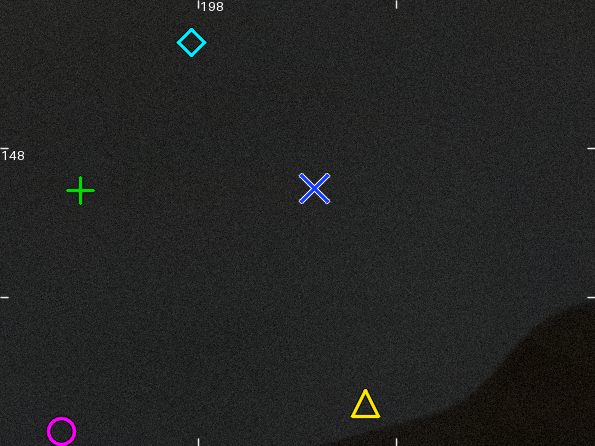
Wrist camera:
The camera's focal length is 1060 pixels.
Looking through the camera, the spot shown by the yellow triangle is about 386 mm away.
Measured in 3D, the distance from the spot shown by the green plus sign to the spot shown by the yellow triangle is 133 mm.
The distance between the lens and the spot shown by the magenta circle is 381 mm.
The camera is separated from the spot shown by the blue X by 402 mm.
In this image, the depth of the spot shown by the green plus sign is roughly 399 mm.
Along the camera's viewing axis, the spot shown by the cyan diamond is 412 mm out.
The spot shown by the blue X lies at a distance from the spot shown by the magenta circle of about 130 mm.
